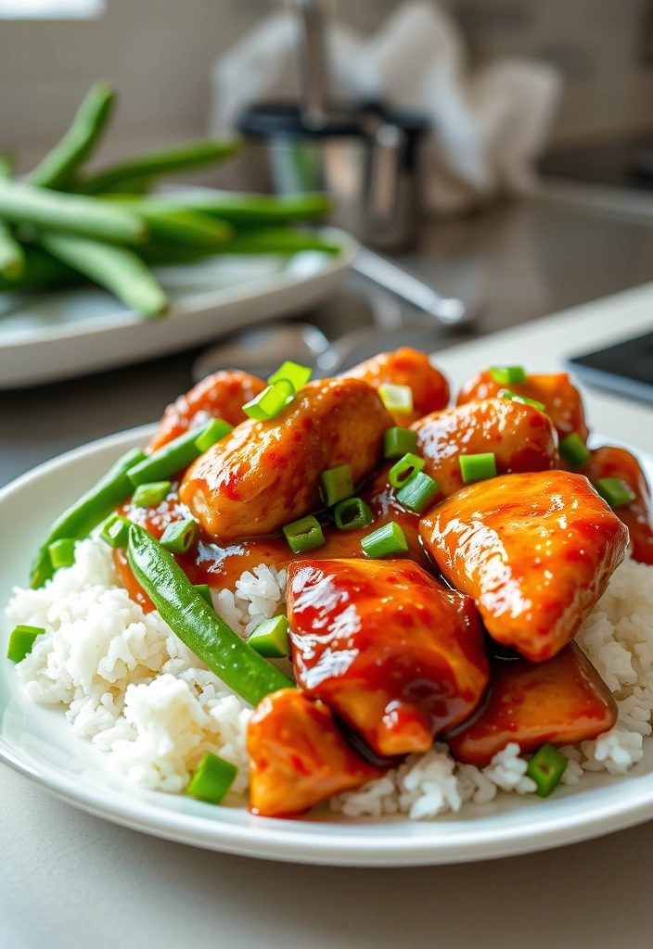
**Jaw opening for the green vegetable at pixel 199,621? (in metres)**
0.013 metres

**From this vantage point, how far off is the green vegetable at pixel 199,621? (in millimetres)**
473 millimetres

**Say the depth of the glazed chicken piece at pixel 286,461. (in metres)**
0.489 metres

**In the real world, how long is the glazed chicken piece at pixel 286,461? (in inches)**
2.8 inches

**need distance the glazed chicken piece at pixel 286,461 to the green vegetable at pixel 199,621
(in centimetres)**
5.8 centimetres

